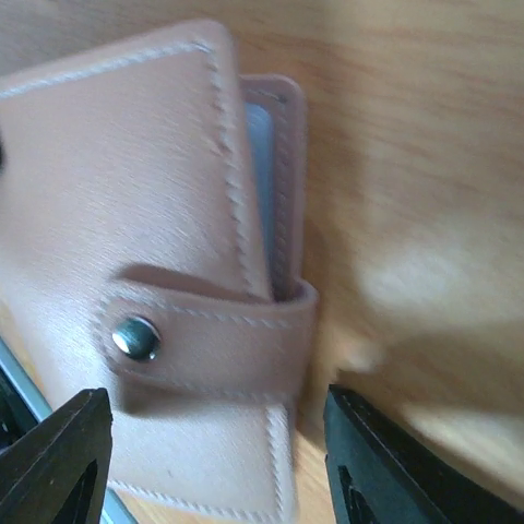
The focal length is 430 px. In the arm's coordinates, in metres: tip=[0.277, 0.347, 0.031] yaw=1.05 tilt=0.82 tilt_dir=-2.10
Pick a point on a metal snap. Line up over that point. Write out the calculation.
Metal snap: pixel (137, 336)
Going straight down, the gripper lands at: (218, 411)
Error right in the picture ≈ -0.012 m
Error up in the picture ≈ 0.019 m
Picture right, in the arm's axes = (cos(yaw), sin(yaw)) = (cos(1.05), sin(1.05)) = (0.498, 0.867)
Picture up, in the arm's axes = (-sin(yaw), cos(yaw)) = (-0.867, 0.498)
Move = error right * picture right + error up * picture up = -0.012 * (0.498, 0.867) + 0.019 * (-0.867, 0.498) = (-0.022, -0.001) m
Goal = tip + move = (0.277, 0.347) + (-0.022, -0.001) = (0.255, 0.346) m
Distance to move = sqrt((-0.022)^2 + (-0.001)^2) = 0.022 m
Lined up before moving (within 0.02 m)? 0.022 >= 0.02, so no
